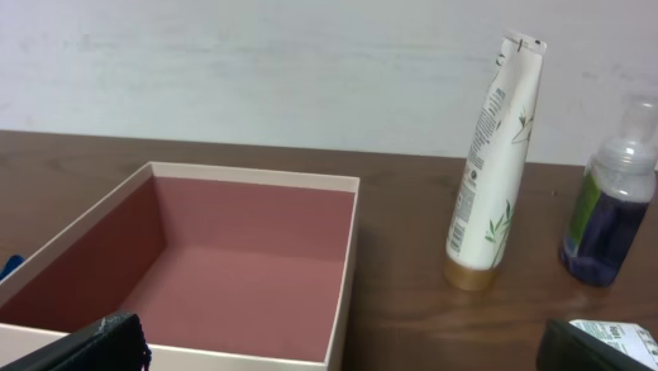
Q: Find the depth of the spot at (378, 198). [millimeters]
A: 495
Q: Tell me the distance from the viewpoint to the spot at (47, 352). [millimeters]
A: 75
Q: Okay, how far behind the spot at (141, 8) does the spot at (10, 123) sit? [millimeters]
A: 119
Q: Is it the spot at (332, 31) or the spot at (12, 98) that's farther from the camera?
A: spot at (12, 98)
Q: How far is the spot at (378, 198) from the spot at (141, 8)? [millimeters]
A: 399
